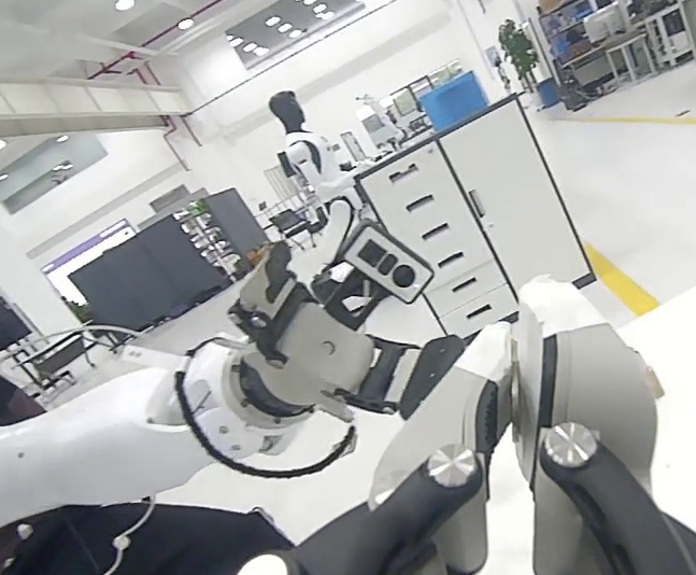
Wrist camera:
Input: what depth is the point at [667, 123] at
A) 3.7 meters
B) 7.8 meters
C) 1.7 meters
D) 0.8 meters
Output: A
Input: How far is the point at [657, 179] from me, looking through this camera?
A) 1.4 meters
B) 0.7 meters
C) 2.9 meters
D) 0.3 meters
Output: C
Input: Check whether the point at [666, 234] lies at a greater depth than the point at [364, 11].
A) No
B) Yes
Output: A
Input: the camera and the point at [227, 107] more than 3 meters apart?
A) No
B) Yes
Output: B
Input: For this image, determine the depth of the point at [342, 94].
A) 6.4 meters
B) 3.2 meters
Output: A
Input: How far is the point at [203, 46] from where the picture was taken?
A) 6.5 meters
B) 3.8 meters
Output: A
